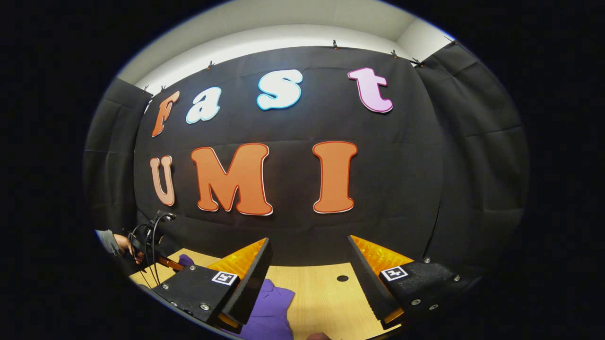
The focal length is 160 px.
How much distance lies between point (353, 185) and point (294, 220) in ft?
0.91

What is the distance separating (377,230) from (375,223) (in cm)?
5.4

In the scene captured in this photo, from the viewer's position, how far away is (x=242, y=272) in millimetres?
76

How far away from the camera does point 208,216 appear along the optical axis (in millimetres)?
572

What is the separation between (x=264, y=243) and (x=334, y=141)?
0.47 meters

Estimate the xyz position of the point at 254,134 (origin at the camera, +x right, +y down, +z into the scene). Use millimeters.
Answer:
(-186, -166, 526)

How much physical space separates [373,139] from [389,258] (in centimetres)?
53.8

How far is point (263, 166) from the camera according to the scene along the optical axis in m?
0.53

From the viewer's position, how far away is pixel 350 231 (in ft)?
1.94

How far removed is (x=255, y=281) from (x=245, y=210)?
52.4 cm

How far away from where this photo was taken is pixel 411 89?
478mm

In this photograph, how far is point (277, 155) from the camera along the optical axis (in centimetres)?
53.0

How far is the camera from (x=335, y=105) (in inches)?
20.14

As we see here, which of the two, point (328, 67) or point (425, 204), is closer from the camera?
point (328, 67)

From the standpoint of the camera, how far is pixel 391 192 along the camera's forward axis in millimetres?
561

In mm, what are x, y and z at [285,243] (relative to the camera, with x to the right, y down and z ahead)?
(-80, 349, 601)

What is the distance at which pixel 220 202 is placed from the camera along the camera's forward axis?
552 millimetres

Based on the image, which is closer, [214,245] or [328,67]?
[328,67]

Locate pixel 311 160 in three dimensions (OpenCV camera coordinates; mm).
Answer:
(29, -53, 535)

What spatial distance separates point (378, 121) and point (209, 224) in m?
0.91
